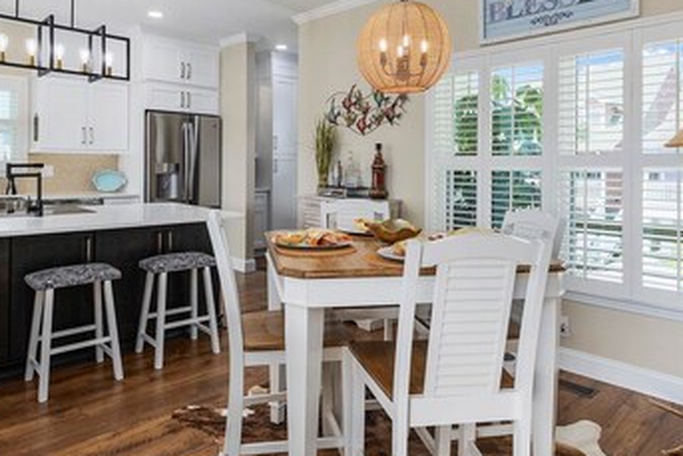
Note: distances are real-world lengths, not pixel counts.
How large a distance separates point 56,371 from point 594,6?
387 centimetres

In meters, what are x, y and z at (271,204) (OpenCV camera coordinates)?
(-0.89, -0.33, 6.81)

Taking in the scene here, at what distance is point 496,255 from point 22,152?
533cm

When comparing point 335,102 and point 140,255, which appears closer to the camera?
point 140,255

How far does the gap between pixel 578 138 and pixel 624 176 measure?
340 millimetres

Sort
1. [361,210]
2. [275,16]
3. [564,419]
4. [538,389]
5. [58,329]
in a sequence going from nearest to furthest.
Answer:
1. [538,389]
2. [564,419]
3. [58,329]
4. [361,210]
5. [275,16]

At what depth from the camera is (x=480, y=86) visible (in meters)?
3.73

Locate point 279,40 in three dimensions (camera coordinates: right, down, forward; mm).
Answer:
(-724, -2192, 6054)

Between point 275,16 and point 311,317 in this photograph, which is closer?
point 311,317

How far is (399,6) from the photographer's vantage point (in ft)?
7.87

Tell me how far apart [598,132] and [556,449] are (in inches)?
69.0

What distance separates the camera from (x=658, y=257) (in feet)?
9.97

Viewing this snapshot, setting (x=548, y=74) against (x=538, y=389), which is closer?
(x=538, y=389)

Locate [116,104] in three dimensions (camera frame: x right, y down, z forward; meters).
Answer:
(-2.46, -1.36, 5.69)

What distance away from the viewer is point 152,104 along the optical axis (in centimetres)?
571

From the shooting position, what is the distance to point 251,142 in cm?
605

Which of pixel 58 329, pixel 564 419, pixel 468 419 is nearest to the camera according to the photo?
pixel 468 419

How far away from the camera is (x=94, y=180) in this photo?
229 inches

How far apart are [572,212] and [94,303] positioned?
302 centimetres

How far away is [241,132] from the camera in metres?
6.02

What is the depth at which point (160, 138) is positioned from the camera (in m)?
5.74

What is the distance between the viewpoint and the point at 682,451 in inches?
100

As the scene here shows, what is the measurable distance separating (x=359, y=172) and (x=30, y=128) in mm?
3428
